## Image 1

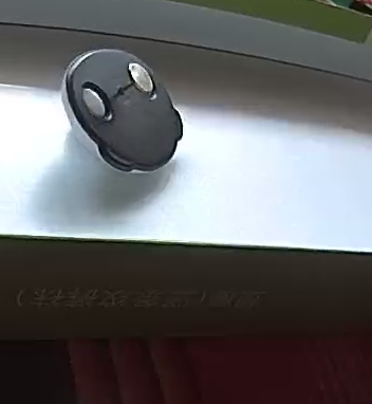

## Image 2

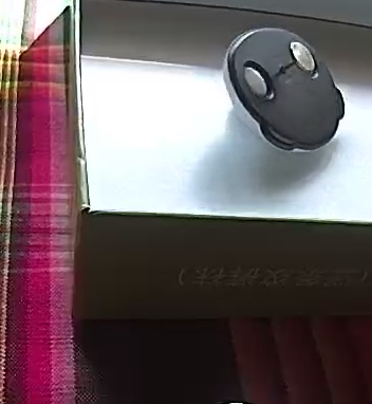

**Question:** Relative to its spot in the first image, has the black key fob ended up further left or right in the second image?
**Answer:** right

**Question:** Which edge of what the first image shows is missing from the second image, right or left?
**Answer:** right

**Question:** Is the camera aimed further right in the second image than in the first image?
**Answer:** no

